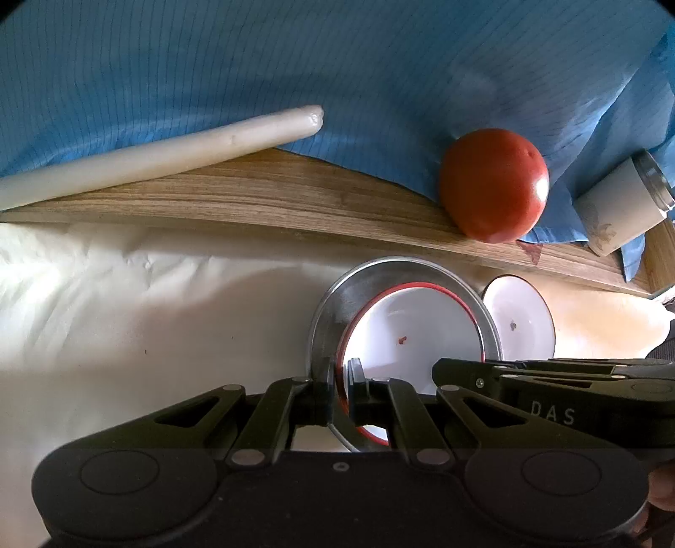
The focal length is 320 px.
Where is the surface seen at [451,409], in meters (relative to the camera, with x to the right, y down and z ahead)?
(0.032, 0.033, 0.082)

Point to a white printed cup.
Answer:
(620, 211)

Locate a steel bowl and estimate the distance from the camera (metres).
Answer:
[338, 304], 0.173 metres

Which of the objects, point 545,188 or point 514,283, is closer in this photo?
point 545,188

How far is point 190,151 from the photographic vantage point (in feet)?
0.459

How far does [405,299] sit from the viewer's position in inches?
6.91

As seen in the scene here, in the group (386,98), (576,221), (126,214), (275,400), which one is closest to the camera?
(275,400)

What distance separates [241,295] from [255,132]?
0.340 feet

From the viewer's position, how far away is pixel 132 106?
5.09 inches

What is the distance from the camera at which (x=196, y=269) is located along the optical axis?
0.651 ft

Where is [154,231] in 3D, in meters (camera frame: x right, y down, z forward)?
(-0.131, -0.044, 0.195)

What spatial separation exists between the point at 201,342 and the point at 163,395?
42 mm

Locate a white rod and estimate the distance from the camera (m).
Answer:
(160, 156), 0.135 m

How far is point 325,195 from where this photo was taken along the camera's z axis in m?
0.171

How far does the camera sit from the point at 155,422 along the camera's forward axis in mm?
66

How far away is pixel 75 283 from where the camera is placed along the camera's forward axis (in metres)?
0.169

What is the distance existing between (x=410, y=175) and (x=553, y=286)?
19.3cm

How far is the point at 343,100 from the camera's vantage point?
6.49 inches

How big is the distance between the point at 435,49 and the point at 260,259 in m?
0.171

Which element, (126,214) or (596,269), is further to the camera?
(596,269)
